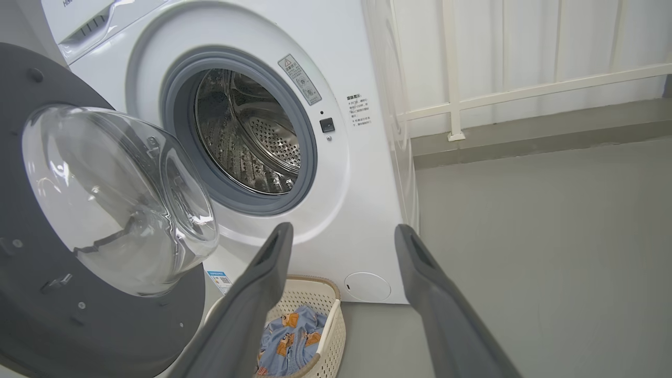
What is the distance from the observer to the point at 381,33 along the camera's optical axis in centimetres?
40.6

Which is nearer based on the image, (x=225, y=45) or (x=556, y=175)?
(x=225, y=45)

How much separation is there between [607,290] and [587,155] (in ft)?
2.183

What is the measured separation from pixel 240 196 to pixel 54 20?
47.6 cm

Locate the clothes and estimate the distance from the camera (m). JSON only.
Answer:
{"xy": [288, 341], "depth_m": 0.528}

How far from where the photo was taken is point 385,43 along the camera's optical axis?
1.442 ft

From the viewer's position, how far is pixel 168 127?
1.680 ft

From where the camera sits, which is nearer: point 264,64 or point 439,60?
point 264,64

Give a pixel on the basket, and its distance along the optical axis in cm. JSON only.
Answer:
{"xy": [328, 293], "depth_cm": 57.1}

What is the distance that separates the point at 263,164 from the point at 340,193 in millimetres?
448

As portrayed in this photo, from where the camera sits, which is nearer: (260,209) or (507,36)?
(260,209)

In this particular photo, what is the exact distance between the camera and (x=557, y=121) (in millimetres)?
1050

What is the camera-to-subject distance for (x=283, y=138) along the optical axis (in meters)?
0.815

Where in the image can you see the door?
[63, 315]

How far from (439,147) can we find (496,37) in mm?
459

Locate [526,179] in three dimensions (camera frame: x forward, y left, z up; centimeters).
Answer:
(90.4, -68.6, 3.6)

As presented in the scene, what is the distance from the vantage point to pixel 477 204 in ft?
2.833

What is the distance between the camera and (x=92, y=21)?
0.423 meters

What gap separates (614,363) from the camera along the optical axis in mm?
395

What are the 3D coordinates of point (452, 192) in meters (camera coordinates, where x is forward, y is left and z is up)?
(0.962, -0.443, -0.012)
